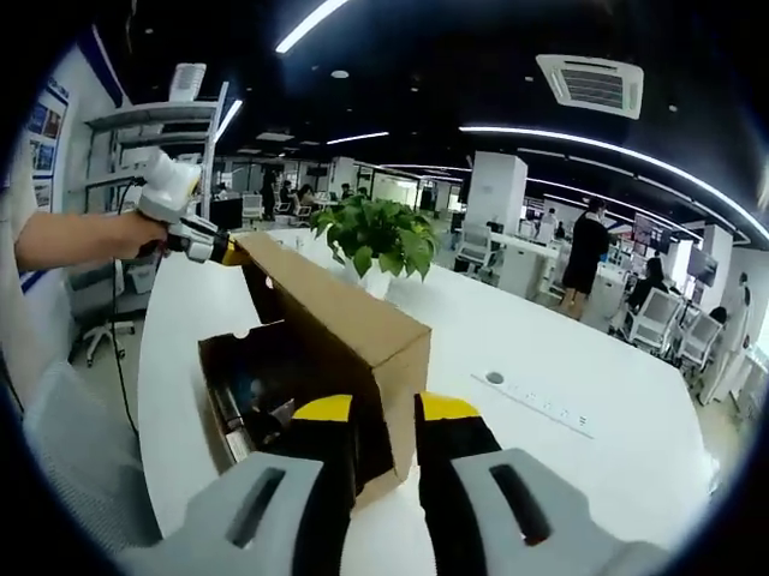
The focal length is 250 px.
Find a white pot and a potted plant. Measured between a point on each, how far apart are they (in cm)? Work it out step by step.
White pot: pixel (375, 282), depth ≈ 74.4 cm
Potted plant: pixel (380, 239), depth ≈ 65.3 cm
Offset in the image plane ≈ 11.3 cm
Depth offset = 74.4 - 65.3 = 9.1 cm
Straight-line distance = √(offset in the image plane² + depth offset²) = √(11.3² + 9.1²) = 14.5 cm
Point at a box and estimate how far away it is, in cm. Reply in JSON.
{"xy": [375, 363], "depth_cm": 10.0}
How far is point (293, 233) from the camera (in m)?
1.56
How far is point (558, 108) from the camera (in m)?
2.12
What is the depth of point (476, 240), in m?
3.21
